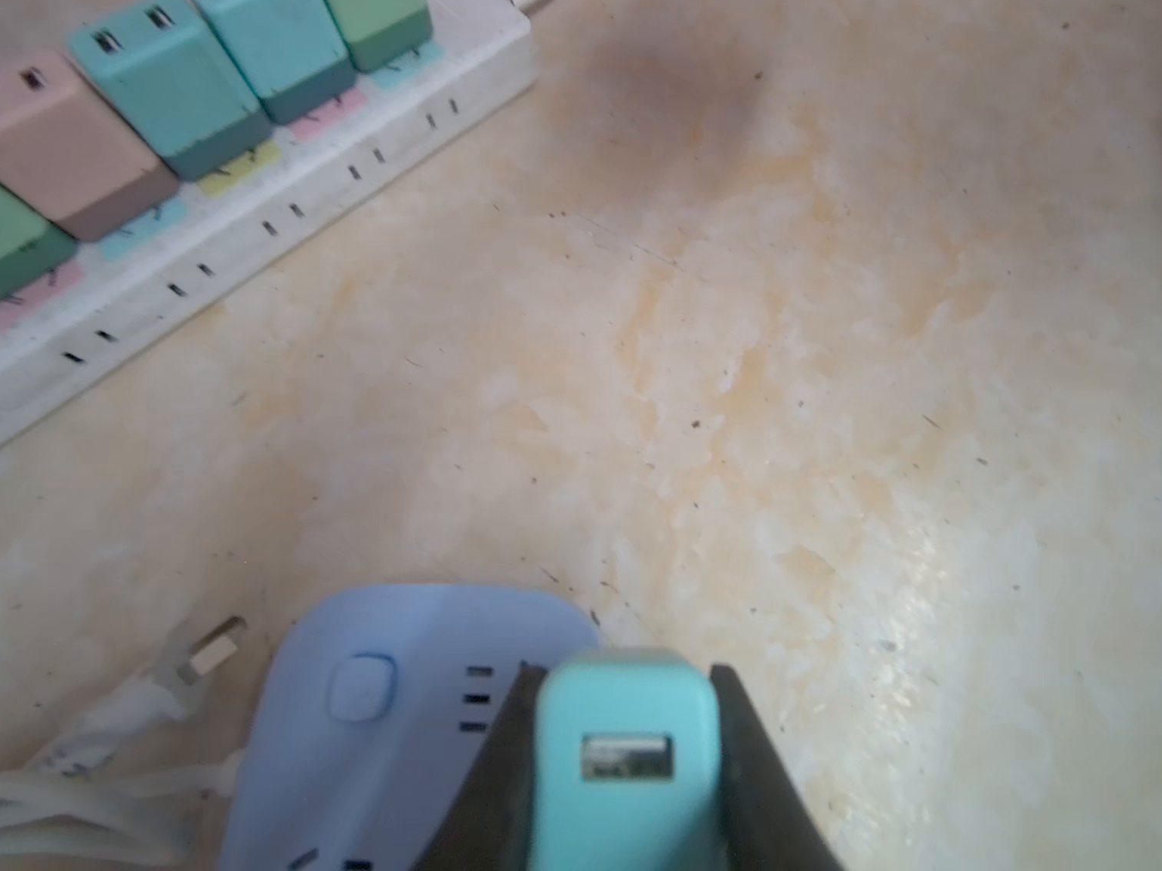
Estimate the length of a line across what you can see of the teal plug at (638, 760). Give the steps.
True span ≈ 2.4 cm
Endpoints: (534, 760), (721, 760)
Span in pixels = 721 − 534 = 187 px
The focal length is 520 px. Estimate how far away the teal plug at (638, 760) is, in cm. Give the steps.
Depth = focal length × true span / span in pixels = 520 × 2.4 / 187 = 6.7 cm
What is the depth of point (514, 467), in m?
0.198
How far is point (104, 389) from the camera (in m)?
0.213
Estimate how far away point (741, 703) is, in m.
0.082
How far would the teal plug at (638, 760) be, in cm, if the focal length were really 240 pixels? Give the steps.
Depth = focal length × true span / span in pixels = 240 × 2.4 / 187 = 3.1 cm
